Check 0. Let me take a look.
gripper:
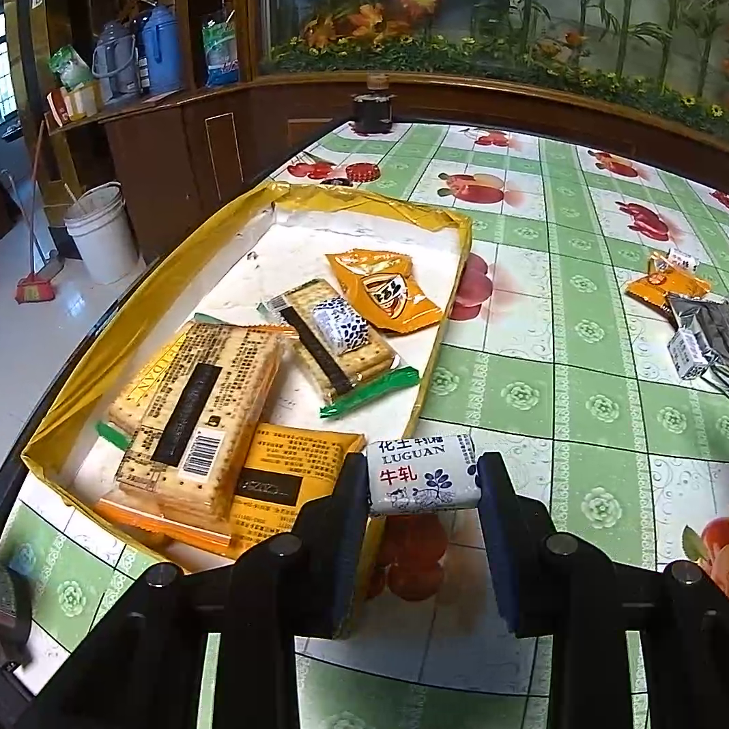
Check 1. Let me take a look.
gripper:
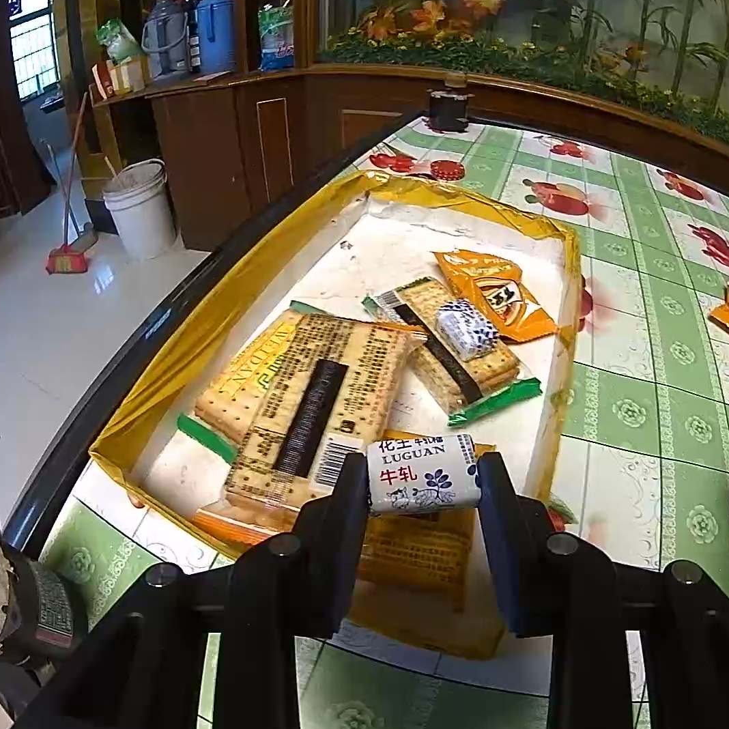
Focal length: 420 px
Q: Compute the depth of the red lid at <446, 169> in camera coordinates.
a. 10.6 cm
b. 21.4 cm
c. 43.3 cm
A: c
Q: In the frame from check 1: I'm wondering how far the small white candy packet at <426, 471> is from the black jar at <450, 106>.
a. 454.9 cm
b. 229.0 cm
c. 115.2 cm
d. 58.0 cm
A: d
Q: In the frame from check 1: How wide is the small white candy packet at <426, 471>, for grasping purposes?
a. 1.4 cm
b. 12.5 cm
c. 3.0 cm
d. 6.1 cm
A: c
